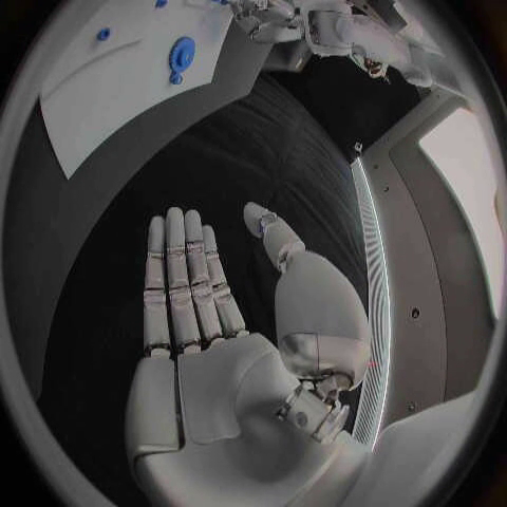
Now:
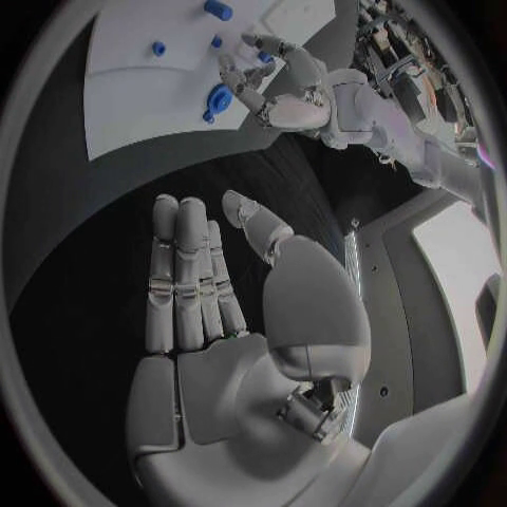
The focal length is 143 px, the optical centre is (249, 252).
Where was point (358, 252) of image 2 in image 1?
[367, 177]
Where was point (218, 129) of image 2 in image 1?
[189, 89]
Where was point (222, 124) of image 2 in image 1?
[192, 81]
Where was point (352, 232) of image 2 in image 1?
[357, 158]
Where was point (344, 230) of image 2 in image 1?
[349, 157]
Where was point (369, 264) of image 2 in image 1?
[380, 186]
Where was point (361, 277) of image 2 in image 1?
[375, 201]
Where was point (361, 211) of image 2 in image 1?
[363, 133]
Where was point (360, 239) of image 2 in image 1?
[367, 162]
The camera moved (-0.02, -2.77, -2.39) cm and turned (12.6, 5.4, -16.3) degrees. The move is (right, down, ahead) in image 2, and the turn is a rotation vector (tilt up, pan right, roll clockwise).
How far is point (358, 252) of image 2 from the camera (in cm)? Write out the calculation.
Same point in image 1: (367, 177)
Lens distortion: too large to triangulate
Depth ~ 192.3 cm
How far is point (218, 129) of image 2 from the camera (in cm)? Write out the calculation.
Same point in image 1: (189, 89)
Lens distortion: too large to triangulate
Depth ~ 31.9 cm
